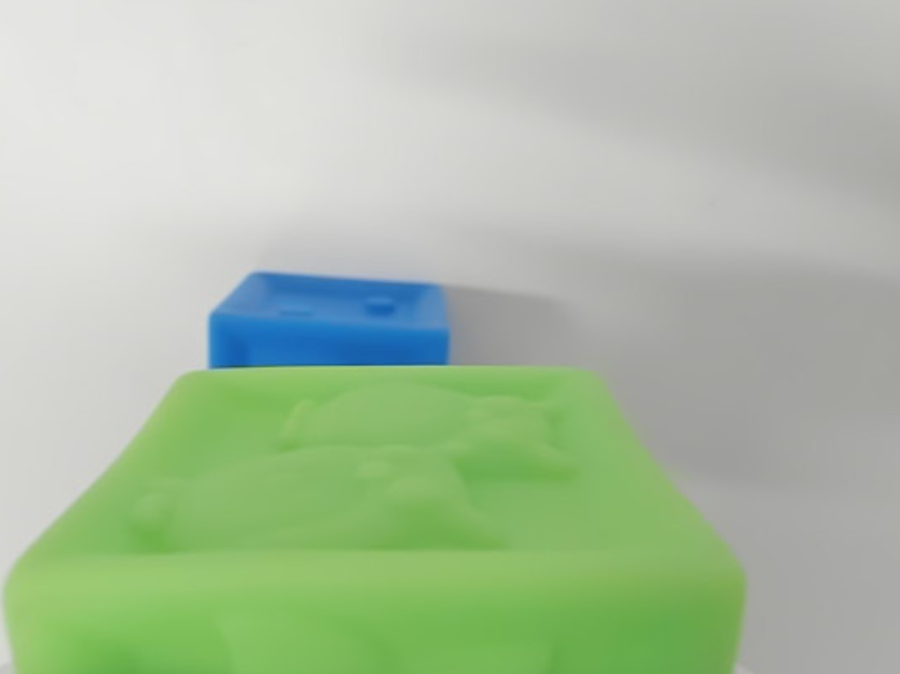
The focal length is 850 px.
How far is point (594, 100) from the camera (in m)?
0.226
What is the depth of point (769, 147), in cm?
22.9
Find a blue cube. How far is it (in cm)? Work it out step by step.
Position in the image: (280, 320)
Opposite edges: (211, 320), (445, 320)
Apparent size = 445 - 211 = 234 px
True size ≈ 5.4 cm
Depth = focal length · true size / apparent size = 850 · 5.4 / 234 = 19.6 cm
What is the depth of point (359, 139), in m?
0.229
